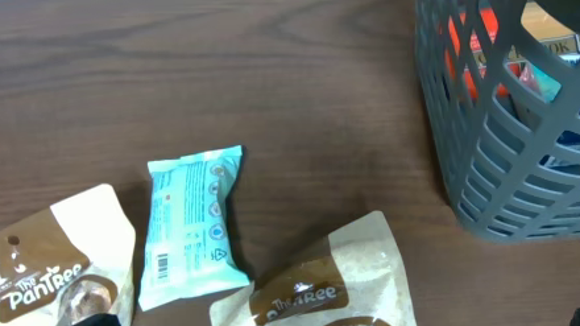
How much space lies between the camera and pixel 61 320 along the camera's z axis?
31.2cm

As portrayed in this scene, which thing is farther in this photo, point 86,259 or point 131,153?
point 131,153

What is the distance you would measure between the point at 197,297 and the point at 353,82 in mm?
251

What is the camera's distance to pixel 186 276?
32.6cm

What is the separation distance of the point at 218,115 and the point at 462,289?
276 millimetres

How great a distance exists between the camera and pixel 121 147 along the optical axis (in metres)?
0.43

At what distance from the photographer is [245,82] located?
1.480 feet

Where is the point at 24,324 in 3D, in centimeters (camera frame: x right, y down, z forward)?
(-19.2, 11.7, 31.9)

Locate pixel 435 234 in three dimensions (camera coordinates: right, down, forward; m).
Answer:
(0.121, 0.059, 0.345)

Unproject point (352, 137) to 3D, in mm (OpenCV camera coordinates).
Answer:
(59, -23, 401)

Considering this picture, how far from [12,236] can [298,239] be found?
213 mm

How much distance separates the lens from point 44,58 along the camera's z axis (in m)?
0.50

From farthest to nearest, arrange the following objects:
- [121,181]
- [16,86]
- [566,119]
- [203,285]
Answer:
[16,86] > [121,181] > [203,285] > [566,119]

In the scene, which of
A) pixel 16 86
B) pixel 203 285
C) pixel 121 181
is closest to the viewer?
pixel 203 285

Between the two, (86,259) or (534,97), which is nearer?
(534,97)

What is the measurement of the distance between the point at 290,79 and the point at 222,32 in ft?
0.35

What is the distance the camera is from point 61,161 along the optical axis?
430 mm

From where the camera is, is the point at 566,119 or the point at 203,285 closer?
the point at 566,119

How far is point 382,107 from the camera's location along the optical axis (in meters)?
0.41

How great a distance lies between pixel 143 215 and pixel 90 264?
6.9 cm

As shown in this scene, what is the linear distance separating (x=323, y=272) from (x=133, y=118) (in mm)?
261

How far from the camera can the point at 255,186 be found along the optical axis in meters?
0.39

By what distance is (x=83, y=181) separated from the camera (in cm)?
41.6
